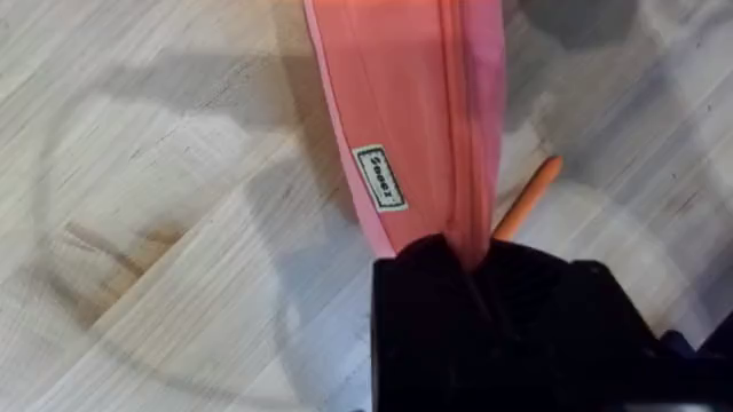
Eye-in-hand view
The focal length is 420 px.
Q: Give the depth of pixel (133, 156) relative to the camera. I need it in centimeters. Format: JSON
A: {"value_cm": 22.2}
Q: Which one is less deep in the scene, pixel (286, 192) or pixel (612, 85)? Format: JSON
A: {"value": "pixel (286, 192)"}
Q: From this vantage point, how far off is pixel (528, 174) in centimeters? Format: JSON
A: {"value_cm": 28.2}
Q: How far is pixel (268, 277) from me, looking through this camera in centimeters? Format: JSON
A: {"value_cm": 25.0}
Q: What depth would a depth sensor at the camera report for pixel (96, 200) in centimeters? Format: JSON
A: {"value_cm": 22.1}
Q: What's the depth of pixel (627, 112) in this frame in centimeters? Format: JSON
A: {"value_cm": 29.4}
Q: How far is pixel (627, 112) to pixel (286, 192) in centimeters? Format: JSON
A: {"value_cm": 24.3}
